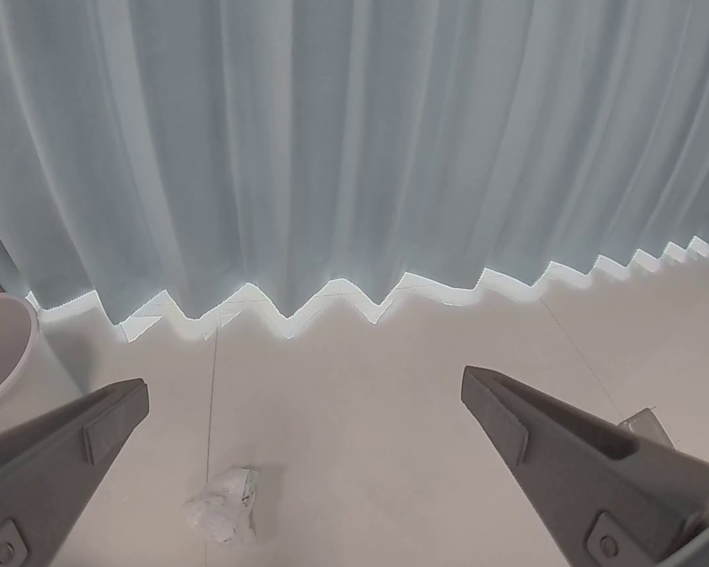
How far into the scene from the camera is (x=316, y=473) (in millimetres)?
531

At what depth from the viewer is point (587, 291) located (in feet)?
2.77

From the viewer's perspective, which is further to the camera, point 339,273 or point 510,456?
point 339,273

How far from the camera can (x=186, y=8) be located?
33.2 centimetres

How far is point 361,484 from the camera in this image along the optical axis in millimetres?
525

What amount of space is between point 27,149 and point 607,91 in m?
1.10

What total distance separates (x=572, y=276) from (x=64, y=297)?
4.256 ft

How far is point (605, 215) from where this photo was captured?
28.94 inches

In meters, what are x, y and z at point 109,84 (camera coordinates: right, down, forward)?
(-0.380, -0.298, 0.389)

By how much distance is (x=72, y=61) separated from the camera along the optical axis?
0.33 meters

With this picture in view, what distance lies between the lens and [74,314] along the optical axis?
665mm

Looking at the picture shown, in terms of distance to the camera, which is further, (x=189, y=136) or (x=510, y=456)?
(x=189, y=136)

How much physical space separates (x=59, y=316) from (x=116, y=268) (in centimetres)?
27.5

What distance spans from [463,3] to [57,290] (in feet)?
3.20

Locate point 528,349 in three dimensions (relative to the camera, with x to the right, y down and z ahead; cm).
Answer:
(37.5, 14.9, 71.7)

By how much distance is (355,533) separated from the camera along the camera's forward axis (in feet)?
1.54

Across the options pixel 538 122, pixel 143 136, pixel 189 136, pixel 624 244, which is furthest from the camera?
pixel 624 244

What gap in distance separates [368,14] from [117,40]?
0.34 metres

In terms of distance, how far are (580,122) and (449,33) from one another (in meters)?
0.34

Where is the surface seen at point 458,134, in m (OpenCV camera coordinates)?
(0.179, -0.242, 0.530)

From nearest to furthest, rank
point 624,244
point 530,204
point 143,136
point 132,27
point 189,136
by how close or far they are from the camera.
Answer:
point 132,27
point 143,136
point 189,136
point 530,204
point 624,244

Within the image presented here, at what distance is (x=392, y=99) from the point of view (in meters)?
0.47

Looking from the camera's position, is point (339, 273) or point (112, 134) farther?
point (339, 273)
